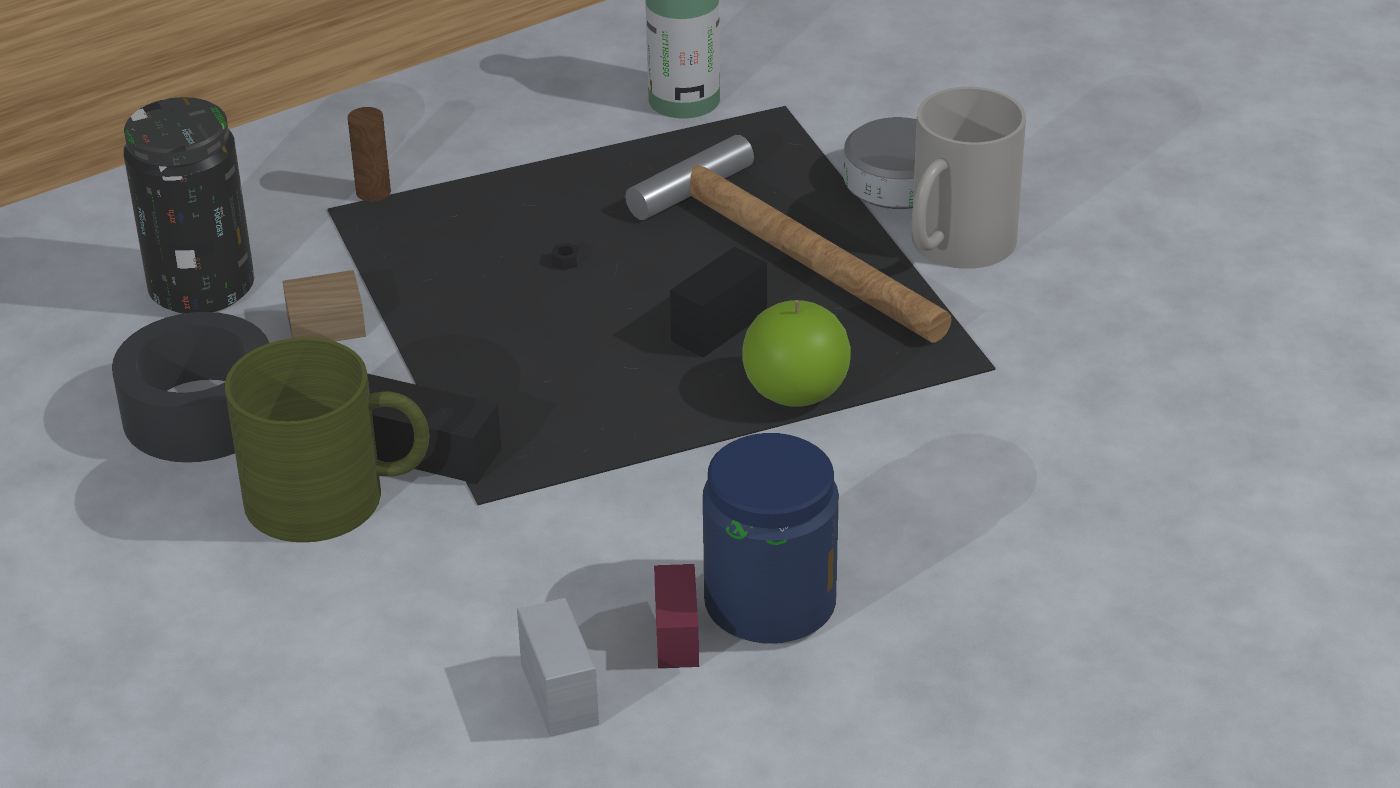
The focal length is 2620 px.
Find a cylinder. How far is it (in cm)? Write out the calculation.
Location: (369, 153)
Edge pixels: (364, 107), (374, 200)
Size in pixels = √((374 − 364)² + (200 − 107)²) = 94 px
Physical size ≈ 7.4 cm
Distance from the camera = focal length × physical size / size in pixels = 2620 × 7.4 / 94 = 206.3 cm
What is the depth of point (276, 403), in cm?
175.7
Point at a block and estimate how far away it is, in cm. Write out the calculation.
Location: (558, 667)
Edge pixels: (534, 605), (582, 727)
Size in pixels = √((582 − 534)² + (727 − 605)²) = 131 px
Physical size ≈ 8.0 cm
Distance from the camera = focal length × physical size / size in pixels = 2620 × 8.0 / 131 = 160.0 cm
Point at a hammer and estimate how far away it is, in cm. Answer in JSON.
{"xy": [782, 232], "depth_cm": 195.7}
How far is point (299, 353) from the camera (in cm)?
173.8
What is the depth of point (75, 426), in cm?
182.3
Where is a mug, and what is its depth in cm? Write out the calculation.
Location: (316, 455)
Edge pixels: (315, 338), (346, 532)
Size in pixels = √((346 − 315)² + (532 − 338)²) = 196 px
Physical size ≈ 13.0 cm
Distance from the camera = focal length × physical size / size in pixels = 2620 × 13.0 / 196 = 173.8 cm
